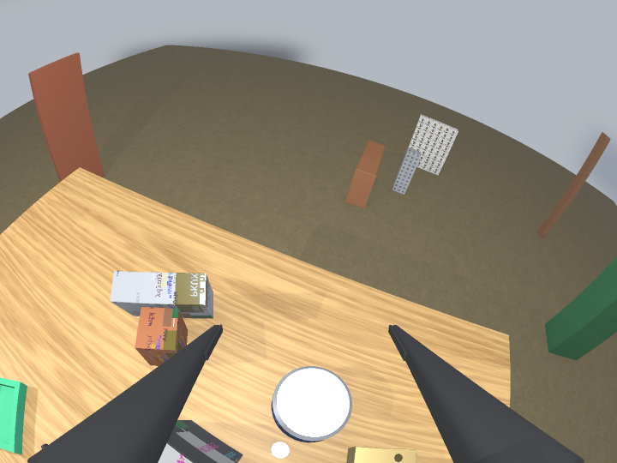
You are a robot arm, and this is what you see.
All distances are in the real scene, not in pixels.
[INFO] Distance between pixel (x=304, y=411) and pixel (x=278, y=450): 6 cm
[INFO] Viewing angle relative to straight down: 45°
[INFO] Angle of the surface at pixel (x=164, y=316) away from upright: 90°
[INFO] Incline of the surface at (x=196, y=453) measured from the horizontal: 79°
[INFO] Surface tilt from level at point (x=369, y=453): 0°
